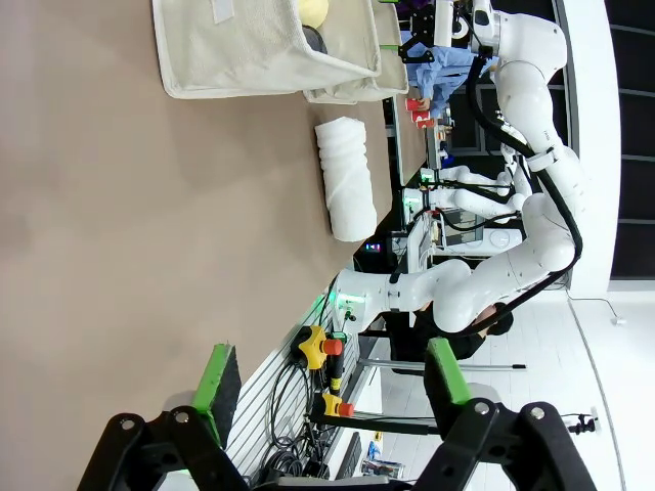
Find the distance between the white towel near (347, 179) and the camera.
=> ~0.595 meters
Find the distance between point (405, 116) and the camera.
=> ~2.107 meters
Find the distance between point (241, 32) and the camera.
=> ~0.248 meters
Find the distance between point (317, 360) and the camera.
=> ~0.823 meters
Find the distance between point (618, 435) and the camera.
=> ~1.865 meters
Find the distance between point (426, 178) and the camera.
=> ~2.638 meters
